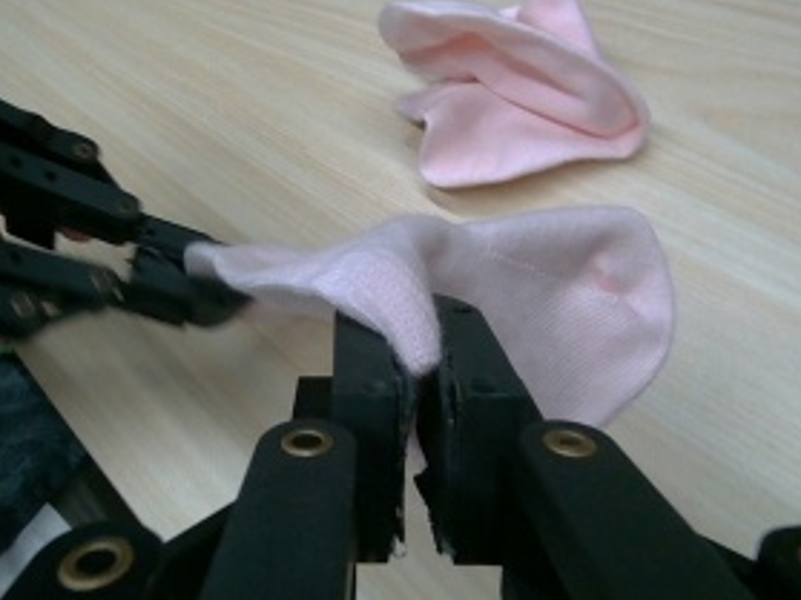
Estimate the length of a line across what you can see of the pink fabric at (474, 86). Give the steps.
Physical size ≈ 8.0 cm
Opposite edges: (400, 101), (603, 62)
Size in the image = √((603 - 400)² + (101 - 62)²) = 207 px
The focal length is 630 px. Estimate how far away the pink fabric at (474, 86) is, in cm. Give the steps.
Distance = focal length · physical size / size in the image = 630 · 8.0 / 207 = 24.3 cm
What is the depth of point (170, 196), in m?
0.291
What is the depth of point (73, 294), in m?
0.178
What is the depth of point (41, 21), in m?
0.397
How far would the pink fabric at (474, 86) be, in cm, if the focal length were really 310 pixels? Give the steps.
Distance = focal length · physical size / size in the image = 310 · 8.0 / 207 = 12.0 cm
